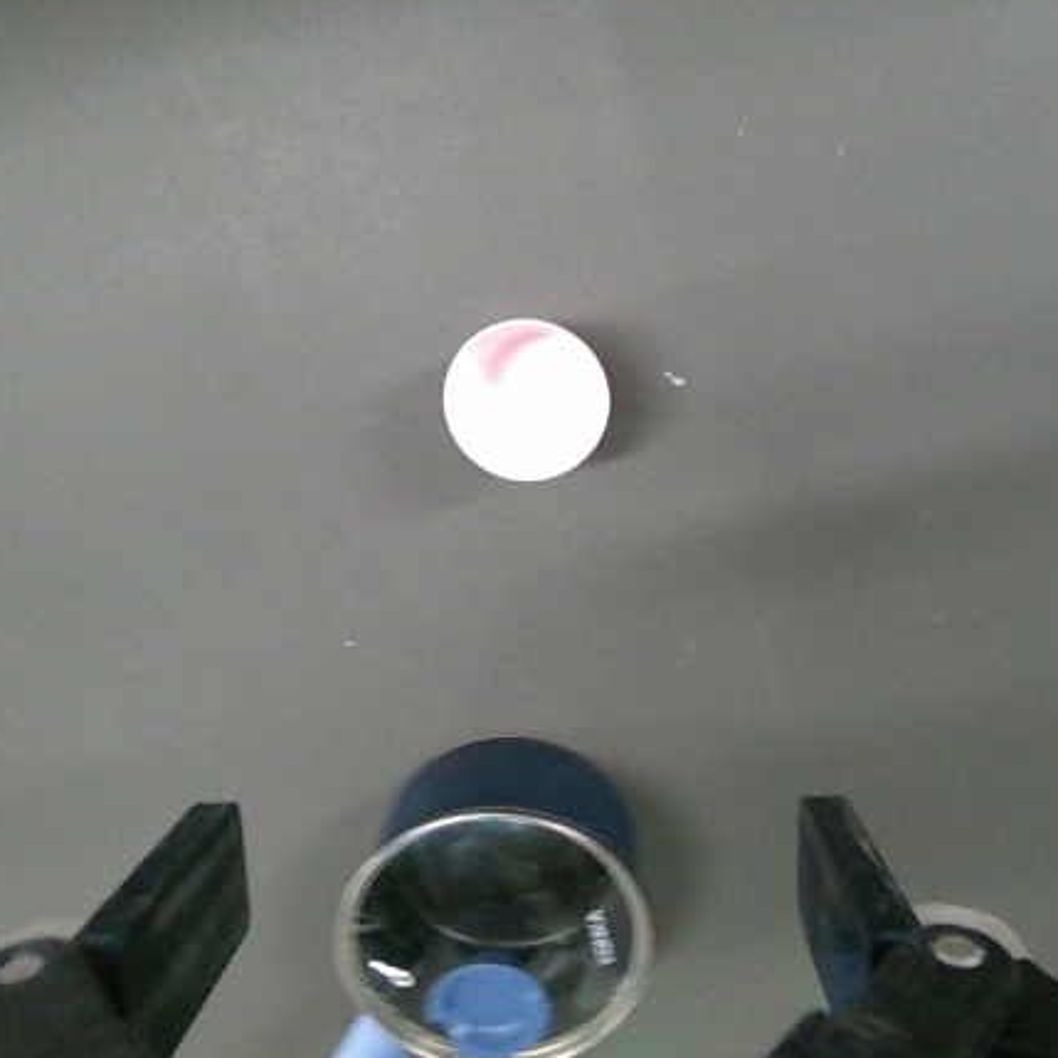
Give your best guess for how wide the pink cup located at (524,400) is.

0.078 m.

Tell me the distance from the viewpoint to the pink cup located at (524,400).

0.449 m.

